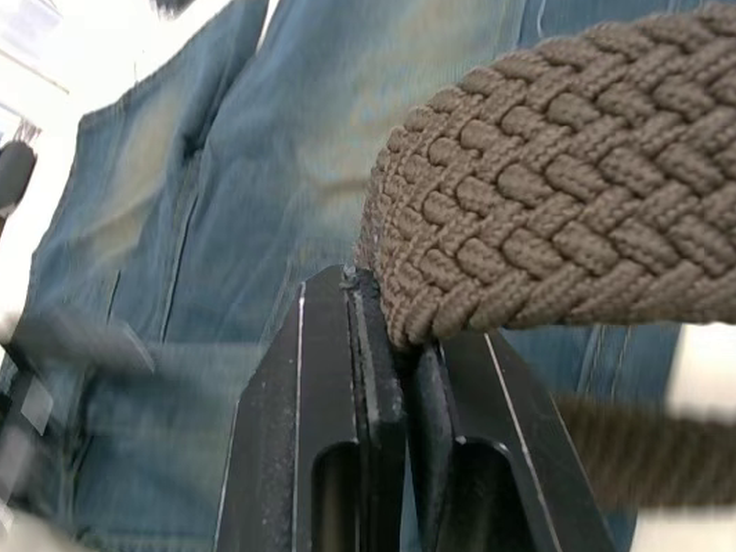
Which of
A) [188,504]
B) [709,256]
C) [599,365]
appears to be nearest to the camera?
[709,256]

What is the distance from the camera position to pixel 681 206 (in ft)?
0.193

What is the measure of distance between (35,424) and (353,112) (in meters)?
0.231

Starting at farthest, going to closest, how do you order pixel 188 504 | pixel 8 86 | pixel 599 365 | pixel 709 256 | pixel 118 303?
pixel 8 86
pixel 118 303
pixel 188 504
pixel 599 365
pixel 709 256

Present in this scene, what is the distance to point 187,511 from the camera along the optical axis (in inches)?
9.70

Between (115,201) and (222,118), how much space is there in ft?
0.514

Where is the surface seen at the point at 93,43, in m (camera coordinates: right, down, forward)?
(-0.383, -0.324, 0.735)

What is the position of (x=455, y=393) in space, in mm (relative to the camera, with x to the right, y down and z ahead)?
(10, 13, 62)

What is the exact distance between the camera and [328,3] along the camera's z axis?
1.320 feet

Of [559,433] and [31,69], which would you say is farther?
[31,69]

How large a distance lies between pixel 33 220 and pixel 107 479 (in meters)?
0.499

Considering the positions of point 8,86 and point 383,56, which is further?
point 8,86

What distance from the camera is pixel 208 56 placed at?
458 mm

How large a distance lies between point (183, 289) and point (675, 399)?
0.922 ft

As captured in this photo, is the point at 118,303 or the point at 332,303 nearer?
the point at 332,303

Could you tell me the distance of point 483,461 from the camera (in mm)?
59

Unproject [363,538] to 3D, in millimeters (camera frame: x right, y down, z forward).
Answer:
(-1, 32, 65)

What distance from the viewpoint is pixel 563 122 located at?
65 mm

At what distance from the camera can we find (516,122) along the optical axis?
2.65 inches

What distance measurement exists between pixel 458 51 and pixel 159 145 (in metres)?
0.289

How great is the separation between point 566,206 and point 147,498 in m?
0.264

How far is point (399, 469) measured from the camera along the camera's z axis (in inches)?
2.43

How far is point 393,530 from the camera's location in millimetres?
66
